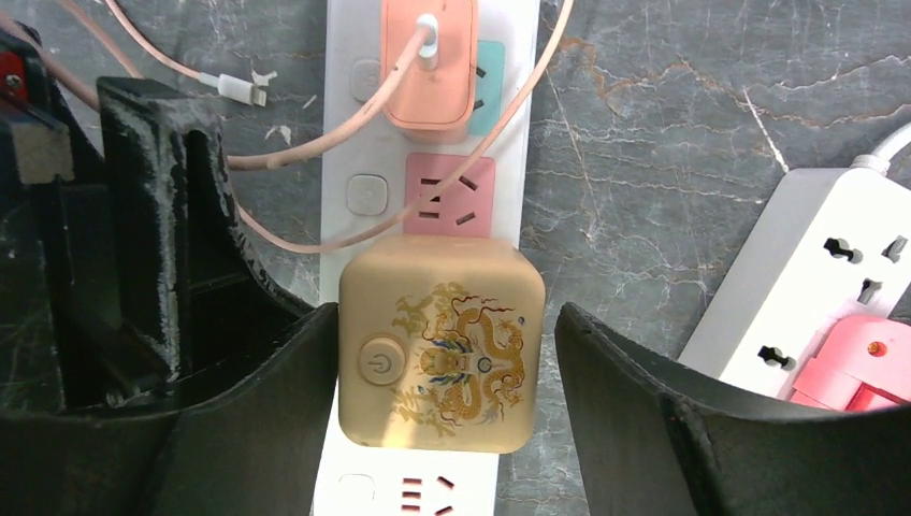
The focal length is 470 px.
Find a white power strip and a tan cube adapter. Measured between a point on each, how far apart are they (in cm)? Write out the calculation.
White power strip: at (431, 489), depth ≈ 19.7 cm
Tan cube adapter: at (439, 355), depth ≈ 12.5 cm
Difference across the image ≈ 7.2 cm
Depth difference = 19.7 - 12.5 = 7.2 cm
Total distance = sqrt(difference across the image^2 + depth difference^2) = sqrt(7.2^2 + 7.2^2) = 10.2 cm
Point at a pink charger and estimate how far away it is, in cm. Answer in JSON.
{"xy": [431, 65], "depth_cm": 13.0}
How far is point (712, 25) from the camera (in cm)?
19.7
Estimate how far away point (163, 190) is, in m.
0.08
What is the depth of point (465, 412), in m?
0.13
